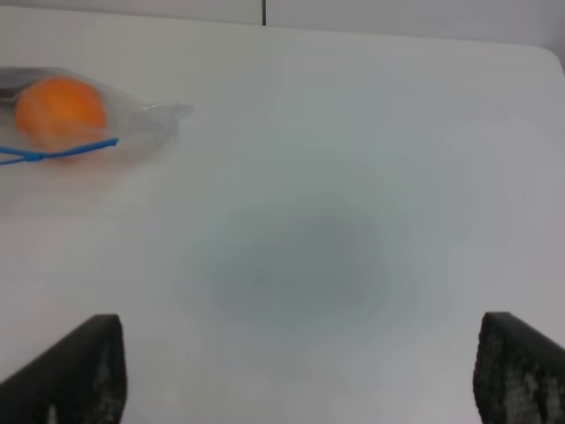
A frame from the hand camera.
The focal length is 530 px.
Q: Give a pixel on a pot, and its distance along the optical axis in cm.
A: No pot visible
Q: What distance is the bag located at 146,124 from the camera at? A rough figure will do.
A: ~52 centimeters
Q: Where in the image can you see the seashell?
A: Not visible
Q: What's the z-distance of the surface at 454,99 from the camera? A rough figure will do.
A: ~56 centimeters
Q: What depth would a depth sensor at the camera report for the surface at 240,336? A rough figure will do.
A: ~38 centimeters
